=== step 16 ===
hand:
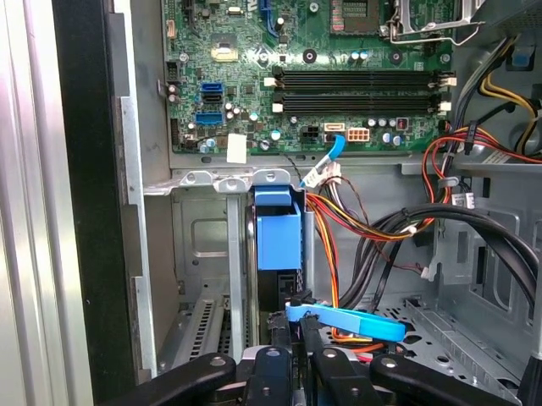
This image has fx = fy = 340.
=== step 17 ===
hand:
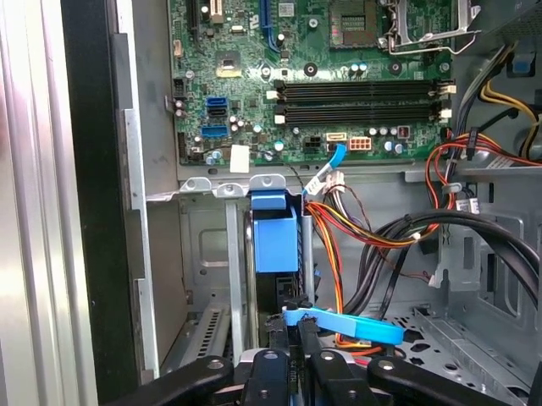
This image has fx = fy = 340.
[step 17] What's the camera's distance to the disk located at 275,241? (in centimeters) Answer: 16 cm
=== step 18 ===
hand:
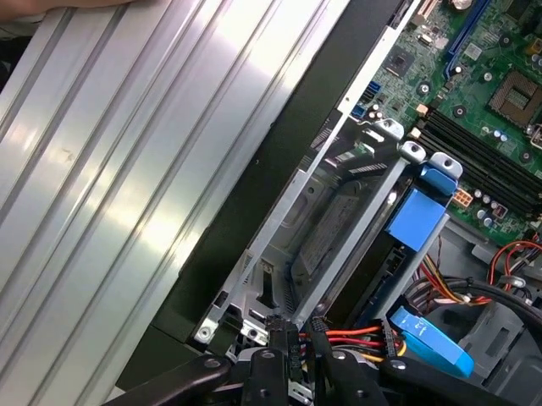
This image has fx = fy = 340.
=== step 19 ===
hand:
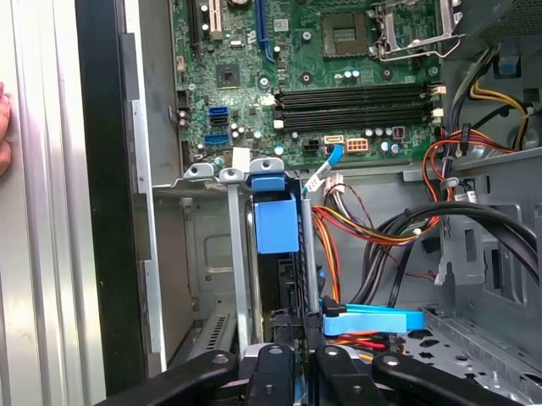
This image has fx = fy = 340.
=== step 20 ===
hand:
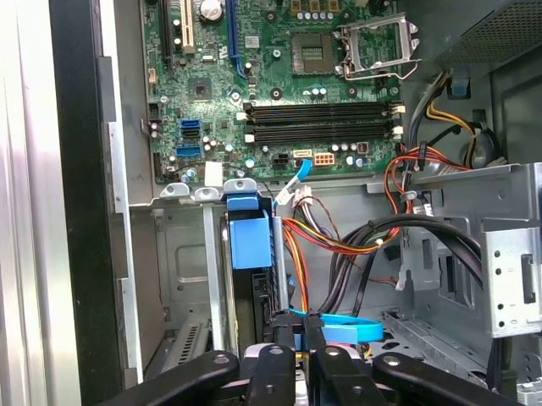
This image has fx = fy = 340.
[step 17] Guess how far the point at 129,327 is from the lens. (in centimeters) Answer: 15 cm
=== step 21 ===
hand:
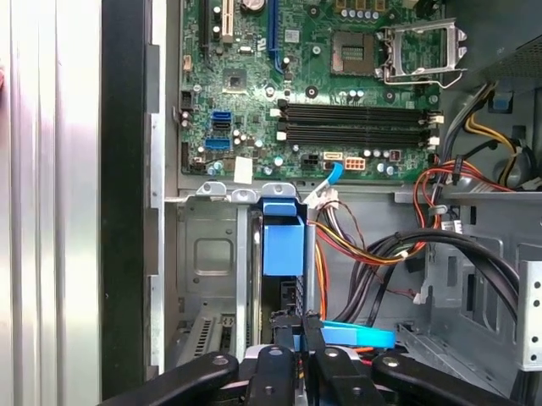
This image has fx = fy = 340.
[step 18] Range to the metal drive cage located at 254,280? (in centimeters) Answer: 24 cm
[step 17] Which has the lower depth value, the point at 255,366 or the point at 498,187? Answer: the point at 255,366
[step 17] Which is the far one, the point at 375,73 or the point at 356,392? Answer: the point at 375,73
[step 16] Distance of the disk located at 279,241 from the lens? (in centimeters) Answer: 16 cm
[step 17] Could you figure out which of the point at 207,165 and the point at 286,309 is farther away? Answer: the point at 207,165
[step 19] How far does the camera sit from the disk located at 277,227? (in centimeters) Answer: 17 cm
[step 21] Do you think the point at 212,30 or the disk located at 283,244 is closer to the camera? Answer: the disk located at 283,244
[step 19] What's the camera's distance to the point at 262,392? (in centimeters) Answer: 8 cm
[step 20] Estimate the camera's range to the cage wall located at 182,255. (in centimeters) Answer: 33 cm
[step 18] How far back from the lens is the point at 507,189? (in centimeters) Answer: 30 cm
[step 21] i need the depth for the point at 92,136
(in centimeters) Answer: 32 cm
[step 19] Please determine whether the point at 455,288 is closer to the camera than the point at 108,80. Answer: no
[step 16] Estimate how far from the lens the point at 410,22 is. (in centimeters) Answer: 28 cm
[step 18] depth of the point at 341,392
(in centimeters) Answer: 9 cm
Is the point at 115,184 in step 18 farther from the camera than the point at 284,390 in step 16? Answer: yes
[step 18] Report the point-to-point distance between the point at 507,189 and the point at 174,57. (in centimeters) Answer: 33 cm
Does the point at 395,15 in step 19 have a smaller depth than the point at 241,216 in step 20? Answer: no
